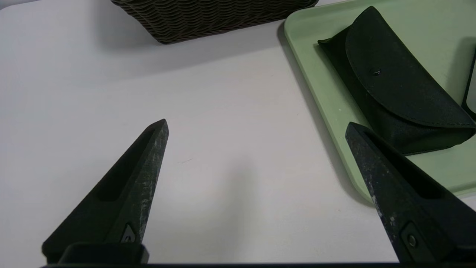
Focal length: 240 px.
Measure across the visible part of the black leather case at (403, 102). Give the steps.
Actual span ≈ 16.3 cm
Opposite edges: (341, 31), (443, 148)
Apparent span = √((443 − 341)² + (148 − 31)²) = 155 px
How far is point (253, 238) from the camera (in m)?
0.209
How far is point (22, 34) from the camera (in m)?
0.355
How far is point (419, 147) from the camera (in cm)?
22.5
